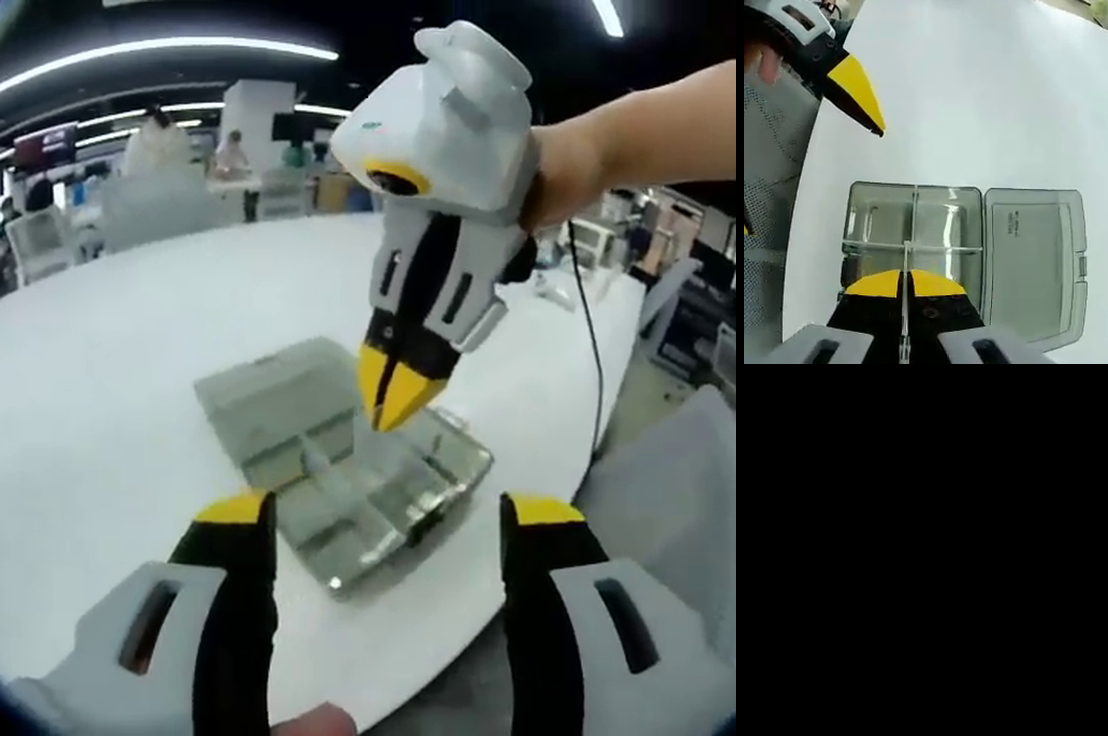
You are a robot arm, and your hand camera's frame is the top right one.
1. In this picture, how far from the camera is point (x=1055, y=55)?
0.361 m.
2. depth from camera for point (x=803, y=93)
0.259 m.
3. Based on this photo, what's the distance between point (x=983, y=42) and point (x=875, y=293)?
0.421 m.
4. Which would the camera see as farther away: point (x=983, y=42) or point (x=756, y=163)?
Point (x=983, y=42).
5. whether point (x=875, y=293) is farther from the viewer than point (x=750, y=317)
No.
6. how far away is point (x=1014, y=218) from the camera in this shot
0.204 m.
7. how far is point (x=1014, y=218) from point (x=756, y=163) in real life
0.291 m.
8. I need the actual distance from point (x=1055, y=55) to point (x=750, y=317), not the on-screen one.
0.679 m.
